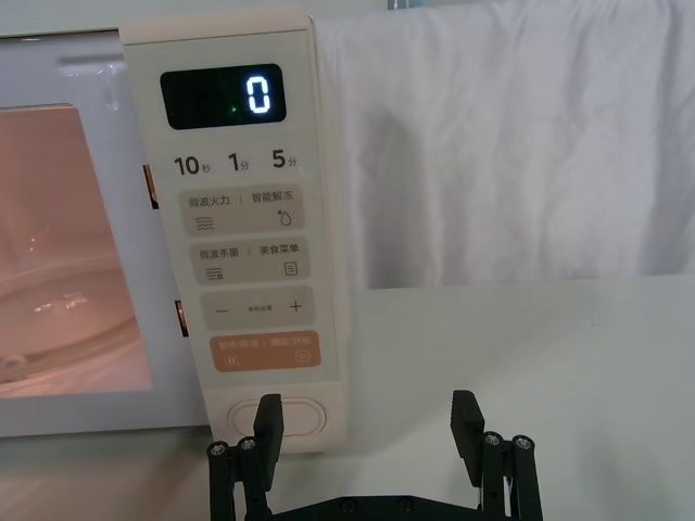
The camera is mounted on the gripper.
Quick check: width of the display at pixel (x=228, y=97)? Around 2.3 centimetres across.
